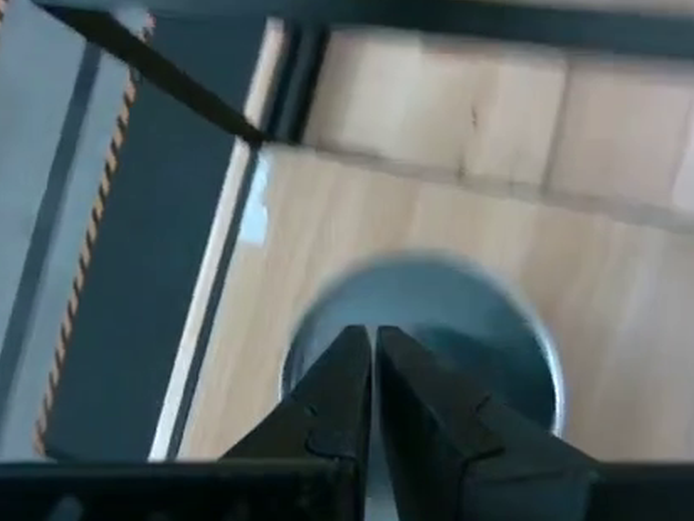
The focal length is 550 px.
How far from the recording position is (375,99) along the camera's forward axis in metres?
0.293

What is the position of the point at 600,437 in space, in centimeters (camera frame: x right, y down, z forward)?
(9.2, 6.5, 20.3)

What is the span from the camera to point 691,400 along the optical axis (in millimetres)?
195

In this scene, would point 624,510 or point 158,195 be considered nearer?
point 624,510

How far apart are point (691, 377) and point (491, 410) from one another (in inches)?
6.44

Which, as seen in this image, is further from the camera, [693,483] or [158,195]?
[158,195]

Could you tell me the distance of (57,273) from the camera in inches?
54.85

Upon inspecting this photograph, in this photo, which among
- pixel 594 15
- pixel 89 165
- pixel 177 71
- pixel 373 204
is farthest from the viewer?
pixel 89 165

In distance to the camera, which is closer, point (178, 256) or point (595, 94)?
point (595, 94)

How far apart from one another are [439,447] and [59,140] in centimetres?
163.8

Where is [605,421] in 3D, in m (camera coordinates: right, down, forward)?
(0.094, 0.059, 0.203)

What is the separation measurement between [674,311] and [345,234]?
0.129 metres

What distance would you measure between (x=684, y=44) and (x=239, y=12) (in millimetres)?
81

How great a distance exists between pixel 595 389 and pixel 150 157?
1296mm

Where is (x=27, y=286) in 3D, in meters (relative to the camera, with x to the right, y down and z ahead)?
(-0.860, 0.070, 1.418)

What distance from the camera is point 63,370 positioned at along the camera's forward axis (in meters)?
1.337

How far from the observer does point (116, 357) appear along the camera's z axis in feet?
4.229

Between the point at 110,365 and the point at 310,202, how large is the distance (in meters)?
1.218

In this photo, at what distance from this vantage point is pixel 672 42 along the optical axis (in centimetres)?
8.6

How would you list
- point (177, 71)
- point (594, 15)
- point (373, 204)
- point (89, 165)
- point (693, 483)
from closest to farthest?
1. point (693, 483)
2. point (594, 15)
3. point (177, 71)
4. point (373, 204)
5. point (89, 165)

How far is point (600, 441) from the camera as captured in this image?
0.665 ft

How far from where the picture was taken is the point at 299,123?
297 millimetres

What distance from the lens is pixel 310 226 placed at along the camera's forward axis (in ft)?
0.812
